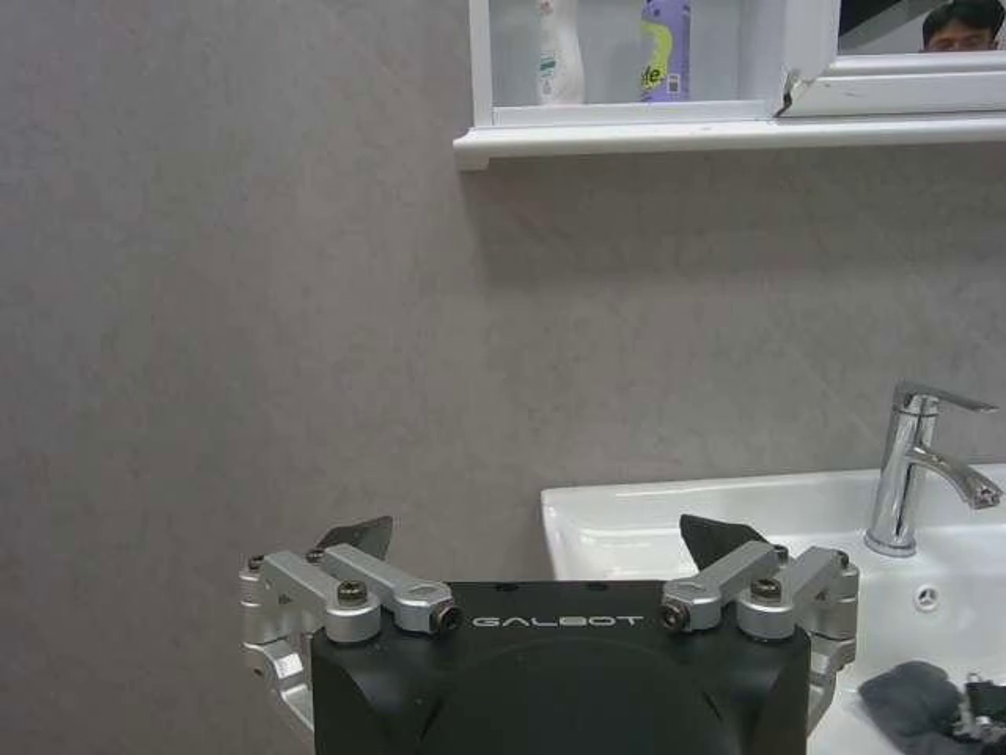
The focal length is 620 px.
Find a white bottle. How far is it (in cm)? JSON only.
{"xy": [560, 66], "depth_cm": 56.3}
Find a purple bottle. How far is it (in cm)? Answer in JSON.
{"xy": [665, 77], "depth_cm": 56.8}
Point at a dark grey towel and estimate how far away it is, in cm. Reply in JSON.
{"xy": [914, 700], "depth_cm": 58.3}
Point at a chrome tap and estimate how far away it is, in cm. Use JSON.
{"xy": [909, 455], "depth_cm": 64.9}
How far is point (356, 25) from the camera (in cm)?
62.0
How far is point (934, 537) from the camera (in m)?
0.719
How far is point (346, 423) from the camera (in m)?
0.709
